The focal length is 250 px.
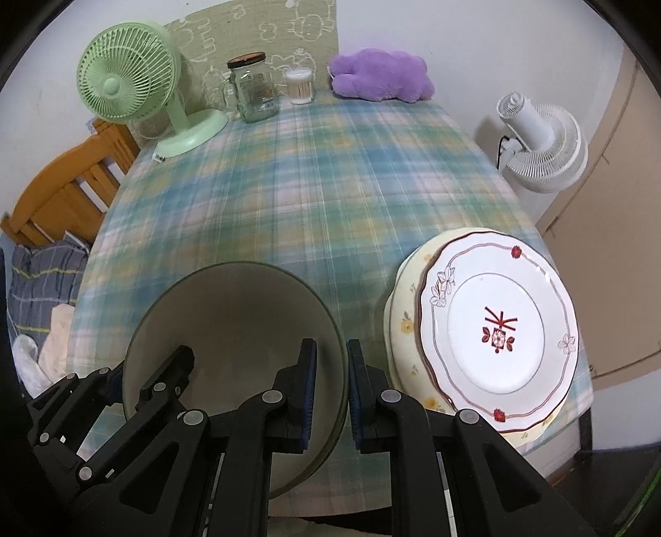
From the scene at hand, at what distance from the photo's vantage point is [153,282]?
0.26 meters

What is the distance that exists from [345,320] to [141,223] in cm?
34.2

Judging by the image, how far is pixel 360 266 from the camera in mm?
256

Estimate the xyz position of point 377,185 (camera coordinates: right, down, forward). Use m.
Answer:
(0.064, -0.127, 0.310)

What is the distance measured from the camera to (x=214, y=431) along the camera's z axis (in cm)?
6.6

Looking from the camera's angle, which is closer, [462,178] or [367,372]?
[367,372]

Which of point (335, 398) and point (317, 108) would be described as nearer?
point (335, 398)

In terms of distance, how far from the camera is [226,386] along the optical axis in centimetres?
15.4

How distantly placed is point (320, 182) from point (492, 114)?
2.224 feet

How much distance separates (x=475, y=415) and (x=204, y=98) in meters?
0.70

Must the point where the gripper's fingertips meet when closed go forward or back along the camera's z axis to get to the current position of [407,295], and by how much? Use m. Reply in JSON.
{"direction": "forward", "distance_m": 0.065}

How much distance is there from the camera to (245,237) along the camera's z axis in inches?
11.08

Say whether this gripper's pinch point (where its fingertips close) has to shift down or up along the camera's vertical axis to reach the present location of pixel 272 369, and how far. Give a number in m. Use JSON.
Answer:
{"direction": "down", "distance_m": 0.020}

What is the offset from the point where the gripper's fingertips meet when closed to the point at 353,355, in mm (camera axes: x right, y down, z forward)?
(10, -5, -23)

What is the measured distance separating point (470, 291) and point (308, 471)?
0.20m

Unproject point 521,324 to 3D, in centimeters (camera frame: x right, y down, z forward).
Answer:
(18.4, 4.0, 18.9)

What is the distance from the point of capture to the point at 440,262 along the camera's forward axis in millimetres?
195

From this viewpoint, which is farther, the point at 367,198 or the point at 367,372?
the point at 367,198

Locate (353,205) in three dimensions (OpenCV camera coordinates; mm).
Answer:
(30, -92, 294)

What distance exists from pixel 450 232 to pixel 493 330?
9.9 centimetres

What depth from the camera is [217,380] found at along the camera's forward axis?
15.3 centimetres

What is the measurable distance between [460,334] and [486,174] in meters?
0.29

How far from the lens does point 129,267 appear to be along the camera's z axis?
27.5cm

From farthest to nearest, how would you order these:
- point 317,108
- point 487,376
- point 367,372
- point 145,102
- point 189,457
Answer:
1. point 317,108
2. point 145,102
3. point 487,376
4. point 367,372
5. point 189,457

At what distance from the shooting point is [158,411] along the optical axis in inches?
3.32

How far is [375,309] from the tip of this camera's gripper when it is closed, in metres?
0.11

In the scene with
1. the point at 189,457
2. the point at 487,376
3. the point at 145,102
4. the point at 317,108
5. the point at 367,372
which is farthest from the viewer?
the point at 317,108
